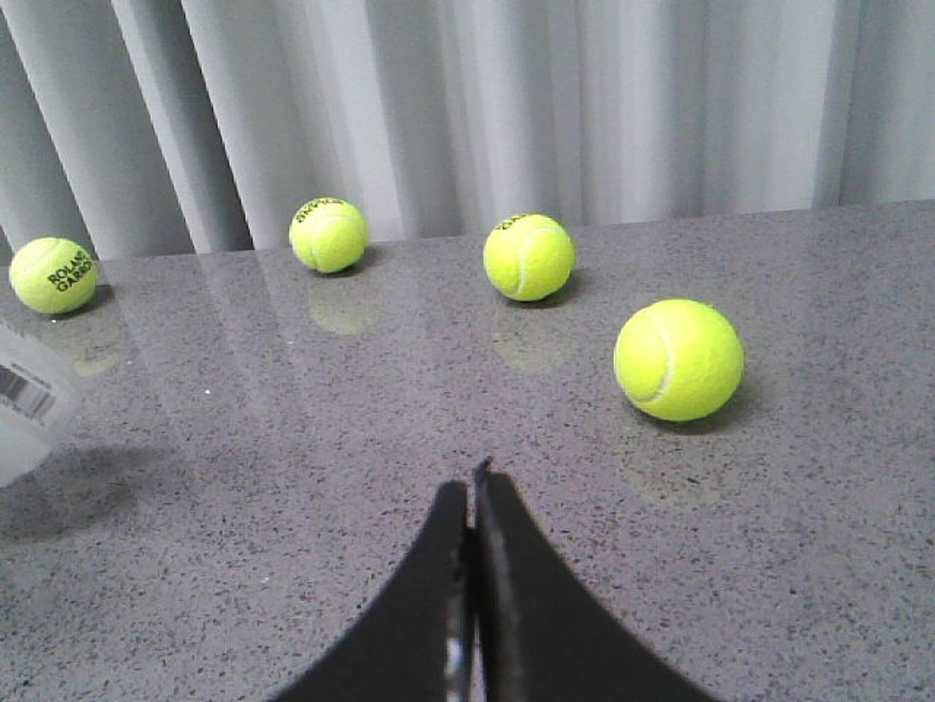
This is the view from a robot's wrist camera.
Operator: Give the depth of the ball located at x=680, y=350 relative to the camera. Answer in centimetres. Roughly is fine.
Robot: approximately 37 cm
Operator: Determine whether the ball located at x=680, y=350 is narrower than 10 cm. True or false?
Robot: true
